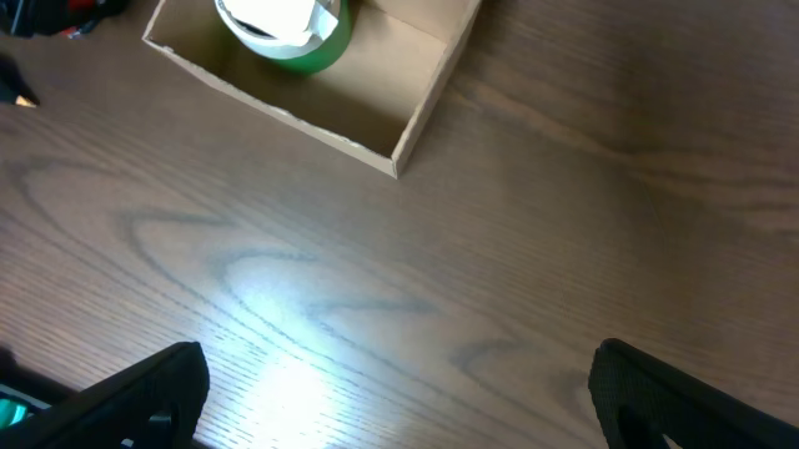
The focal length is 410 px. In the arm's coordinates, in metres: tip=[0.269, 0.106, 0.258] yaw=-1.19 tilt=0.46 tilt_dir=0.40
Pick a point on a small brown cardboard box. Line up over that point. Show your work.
Small brown cardboard box: at (362, 105)
Spot straight below the gripper: (400, 270)
Offset right in the image: about -0.034 m
Offset up in the image: about 0.148 m
Image right, in the arm's axes = (cos(yaw), sin(yaw)) = (cos(-1.19), sin(-1.19)) = (0.372, -0.928)
Image up, in the arm's axes = (-sin(yaw), cos(yaw)) = (0.928, 0.372)
Move = offset right * image right + offset up * image up = -0.034 * (0.372, -0.928) + 0.148 * (0.928, 0.372) = (0.125, 0.087) m
Goal = tip + move = (0.269, 0.106) + (0.125, 0.087) = (0.394, 0.193) m
Distance to move = sqrt(0.125^2 + 0.087^2) = 0.152 m
Lined up before the move (within 0.02 m)? 0.152 >= 0.02, so no
